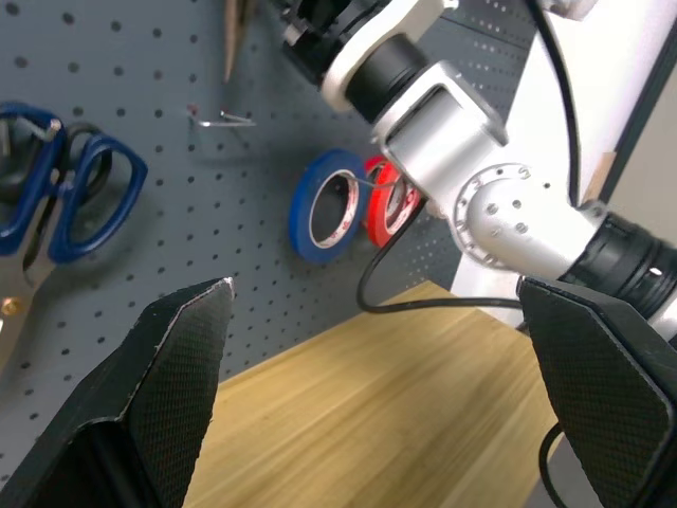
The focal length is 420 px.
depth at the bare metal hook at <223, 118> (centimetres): 32
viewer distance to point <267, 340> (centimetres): 48
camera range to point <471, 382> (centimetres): 52
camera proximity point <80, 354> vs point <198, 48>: point <198, 48>
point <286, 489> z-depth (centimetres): 36
